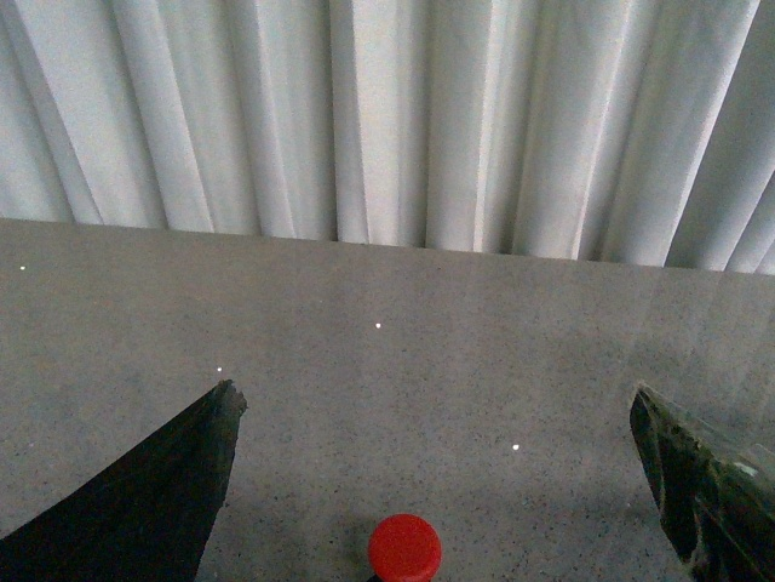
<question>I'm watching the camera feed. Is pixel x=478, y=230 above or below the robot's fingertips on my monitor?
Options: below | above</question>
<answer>above</answer>
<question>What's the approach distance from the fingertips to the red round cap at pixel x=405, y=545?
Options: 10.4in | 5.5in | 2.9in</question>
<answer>2.9in</answer>
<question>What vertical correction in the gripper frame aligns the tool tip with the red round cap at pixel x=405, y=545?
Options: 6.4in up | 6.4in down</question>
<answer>6.4in down</answer>
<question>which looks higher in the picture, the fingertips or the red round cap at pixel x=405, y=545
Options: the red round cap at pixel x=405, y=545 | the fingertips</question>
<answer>the fingertips</answer>
